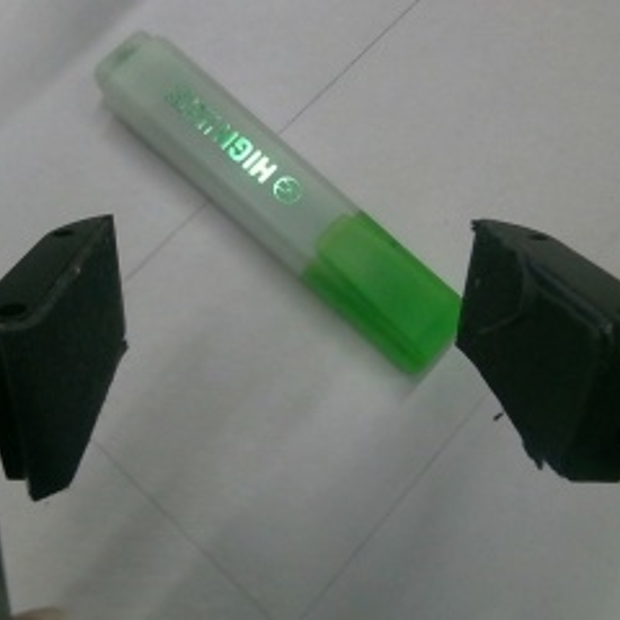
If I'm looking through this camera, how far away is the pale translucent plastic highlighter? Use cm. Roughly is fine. 15
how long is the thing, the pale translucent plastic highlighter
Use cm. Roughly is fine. 12
